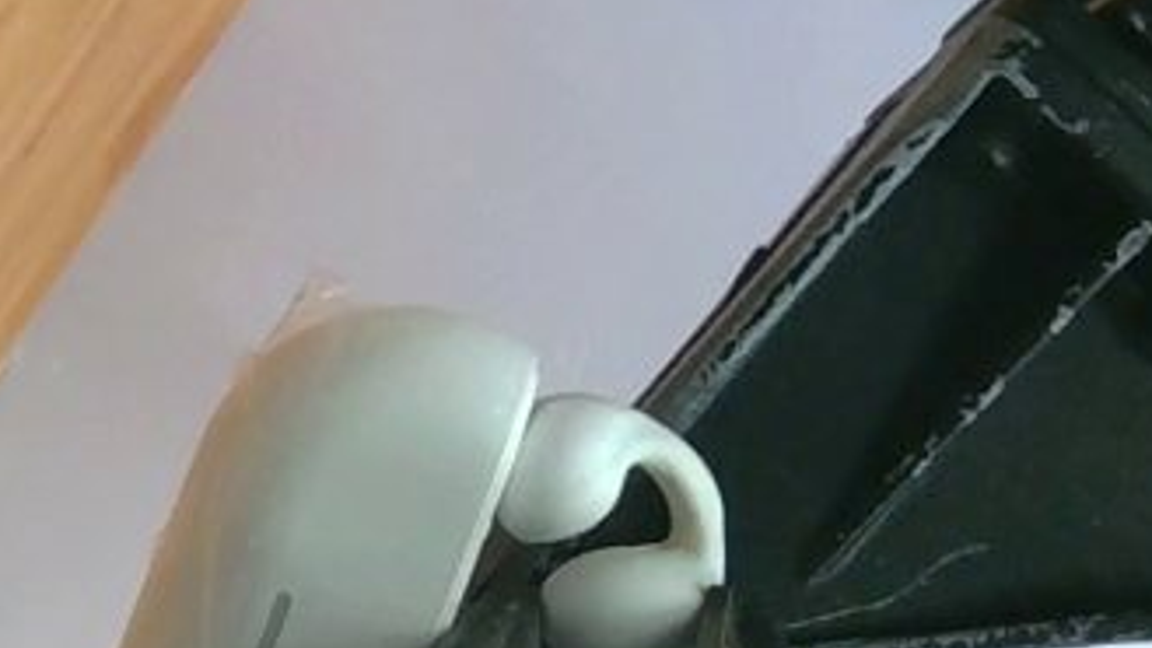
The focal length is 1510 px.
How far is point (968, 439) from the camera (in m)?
0.152
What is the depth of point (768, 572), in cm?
15.4
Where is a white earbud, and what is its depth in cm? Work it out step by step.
Location: (621, 593)
Opposite edges: (499, 511), (710, 588)
Span in the image = √((710 − 499)² + (588 − 511)²) = 225 px
Real span ≈ 2.1 cm
Depth = focal length × real span ÷ span in the image = 1510 × 2.1 ÷ 225 = 14.1 cm
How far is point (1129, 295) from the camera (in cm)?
15.0
